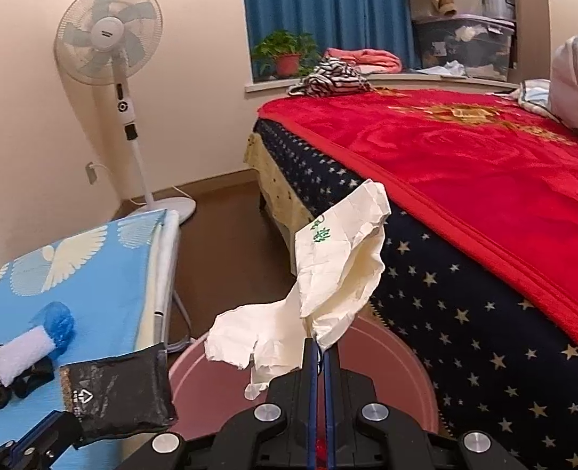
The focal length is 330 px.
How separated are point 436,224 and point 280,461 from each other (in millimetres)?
209

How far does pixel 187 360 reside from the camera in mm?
303

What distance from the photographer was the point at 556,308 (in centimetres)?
12.8

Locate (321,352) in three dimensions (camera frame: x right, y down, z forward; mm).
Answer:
(11, 41, 111)

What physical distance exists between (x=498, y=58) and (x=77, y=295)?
252.2cm

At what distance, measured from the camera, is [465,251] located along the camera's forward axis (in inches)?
7.64

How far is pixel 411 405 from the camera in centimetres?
25.4

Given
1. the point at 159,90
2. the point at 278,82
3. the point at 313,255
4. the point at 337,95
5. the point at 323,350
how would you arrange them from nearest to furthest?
1. the point at 323,350
2. the point at 313,255
3. the point at 337,95
4. the point at 159,90
5. the point at 278,82

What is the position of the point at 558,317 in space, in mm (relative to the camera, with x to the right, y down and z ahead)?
(139, 39, 123)

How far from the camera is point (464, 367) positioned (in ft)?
0.62

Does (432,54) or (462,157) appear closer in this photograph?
(462,157)

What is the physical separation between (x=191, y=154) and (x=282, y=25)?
113.0 cm

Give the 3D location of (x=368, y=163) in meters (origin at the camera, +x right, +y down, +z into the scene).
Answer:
(0.087, -0.080, 0.351)

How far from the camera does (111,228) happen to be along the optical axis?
0.58 metres

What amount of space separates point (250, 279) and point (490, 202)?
868mm

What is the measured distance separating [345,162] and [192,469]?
0.36 metres

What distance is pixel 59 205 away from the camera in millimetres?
923

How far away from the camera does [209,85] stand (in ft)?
4.70

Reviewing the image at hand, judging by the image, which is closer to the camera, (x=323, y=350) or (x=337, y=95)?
(x=323, y=350)

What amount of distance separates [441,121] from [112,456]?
0.62m

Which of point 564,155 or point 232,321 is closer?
point 232,321

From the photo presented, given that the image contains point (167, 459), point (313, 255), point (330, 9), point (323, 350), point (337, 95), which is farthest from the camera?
point (330, 9)

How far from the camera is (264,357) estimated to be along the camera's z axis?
13.2 cm
